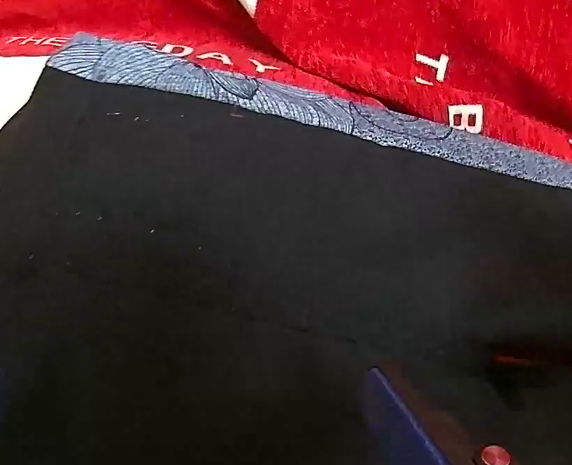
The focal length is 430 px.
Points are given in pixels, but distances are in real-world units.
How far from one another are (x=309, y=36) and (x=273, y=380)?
30.7 centimetres

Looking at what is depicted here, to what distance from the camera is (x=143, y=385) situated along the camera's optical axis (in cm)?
13.3

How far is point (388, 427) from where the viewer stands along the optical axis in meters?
0.101

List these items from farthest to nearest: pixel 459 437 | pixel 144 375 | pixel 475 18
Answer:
pixel 475 18 > pixel 144 375 > pixel 459 437

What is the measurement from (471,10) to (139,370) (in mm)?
383

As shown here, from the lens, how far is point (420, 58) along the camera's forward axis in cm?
37.9

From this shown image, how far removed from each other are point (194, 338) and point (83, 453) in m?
0.057

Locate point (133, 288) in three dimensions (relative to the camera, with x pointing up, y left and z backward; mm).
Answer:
(-21, 57, -155)

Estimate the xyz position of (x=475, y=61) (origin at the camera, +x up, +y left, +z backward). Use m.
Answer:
(0.158, -0.188, -0.362)

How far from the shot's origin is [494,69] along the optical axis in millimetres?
357

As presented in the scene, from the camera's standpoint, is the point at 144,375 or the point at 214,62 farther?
the point at 214,62

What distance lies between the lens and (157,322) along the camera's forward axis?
0.150 m

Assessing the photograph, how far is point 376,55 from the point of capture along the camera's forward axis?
373mm

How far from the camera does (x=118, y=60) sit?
0.248 meters

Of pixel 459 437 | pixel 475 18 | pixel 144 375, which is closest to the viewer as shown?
pixel 459 437

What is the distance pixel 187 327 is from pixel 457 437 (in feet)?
0.336

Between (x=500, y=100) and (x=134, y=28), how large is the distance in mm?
359

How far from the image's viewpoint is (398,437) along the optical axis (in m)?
0.096

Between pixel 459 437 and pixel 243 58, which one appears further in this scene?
pixel 243 58

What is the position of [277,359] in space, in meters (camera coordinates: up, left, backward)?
(-0.045, 0.002, -0.152)

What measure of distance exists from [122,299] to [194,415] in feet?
0.170

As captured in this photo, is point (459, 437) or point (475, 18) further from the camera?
point (475, 18)

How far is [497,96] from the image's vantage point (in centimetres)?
37.5
